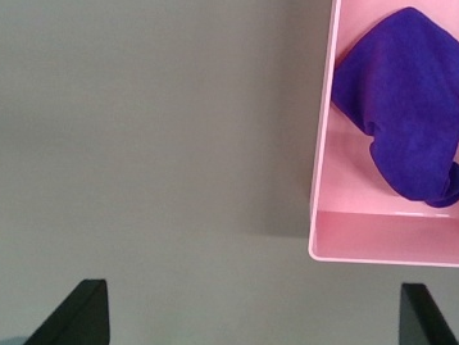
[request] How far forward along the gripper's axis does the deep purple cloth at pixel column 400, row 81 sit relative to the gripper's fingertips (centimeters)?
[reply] About 41.3 cm.
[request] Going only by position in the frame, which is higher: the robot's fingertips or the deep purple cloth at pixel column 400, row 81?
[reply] The deep purple cloth at pixel column 400, row 81.
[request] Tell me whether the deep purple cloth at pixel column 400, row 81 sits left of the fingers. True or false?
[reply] False.
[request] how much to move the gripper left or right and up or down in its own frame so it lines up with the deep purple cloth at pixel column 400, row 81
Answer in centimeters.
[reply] 14.0 cm to the right, then 4.8 cm up.
